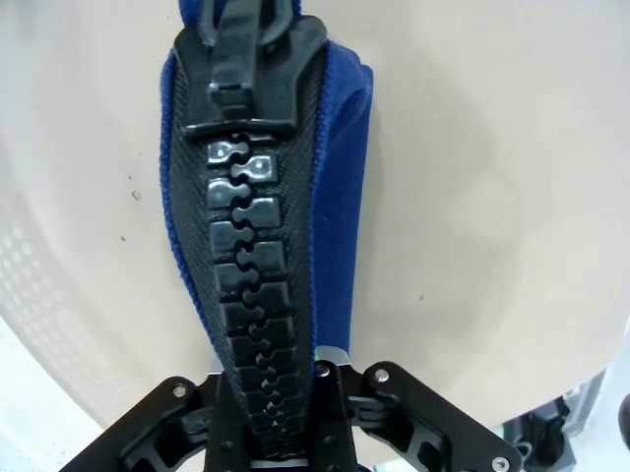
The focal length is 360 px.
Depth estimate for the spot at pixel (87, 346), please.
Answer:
It's 26.8 cm away.
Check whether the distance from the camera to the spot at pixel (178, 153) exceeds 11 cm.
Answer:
no
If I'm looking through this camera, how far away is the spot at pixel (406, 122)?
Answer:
15.6 cm from the camera.
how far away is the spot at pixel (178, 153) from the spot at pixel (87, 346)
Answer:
I'd say 28.7 cm.
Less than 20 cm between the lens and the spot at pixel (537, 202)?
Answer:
yes
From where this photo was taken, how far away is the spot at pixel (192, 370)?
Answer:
That's 24.4 cm.
